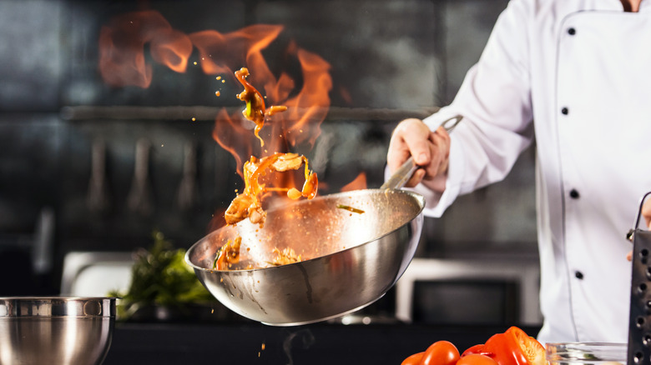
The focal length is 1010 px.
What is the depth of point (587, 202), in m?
1.57
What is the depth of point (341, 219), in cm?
134.0
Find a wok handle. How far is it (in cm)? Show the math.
Location: (410, 163)
Endpoints: (387, 188), (459, 115)
Size in the image = √((459 − 387)² + (188 − 115)²) = 103 px
Actual size ≈ 13.6 cm
Distance from the camera = focal length × actual size ÷ size in the image = 1010 × 13.6 ÷ 103 = 133.4 cm
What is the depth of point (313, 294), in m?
1.13
